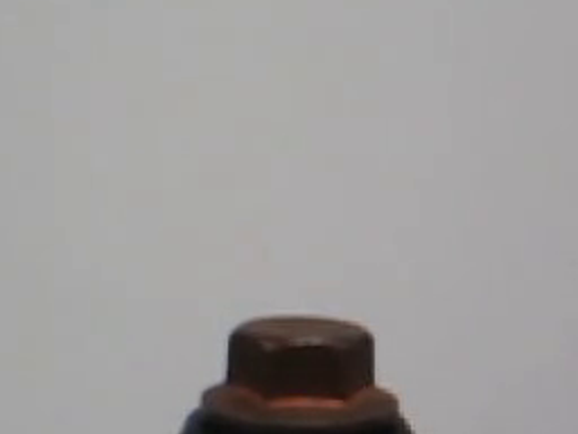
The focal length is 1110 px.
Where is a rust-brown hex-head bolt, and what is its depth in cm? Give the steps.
Position in the image: (283, 356)
Endpoints: (229, 358), (373, 358)
Apparent span = 373 - 229 = 144 px
Physical span ≈ 1.5 cm
Depth = focal length * physical span / apparent span = 1110 * 1.5 / 144 = 11.6 cm
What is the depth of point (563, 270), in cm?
65.8
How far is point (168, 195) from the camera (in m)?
0.672
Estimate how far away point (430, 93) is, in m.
0.644
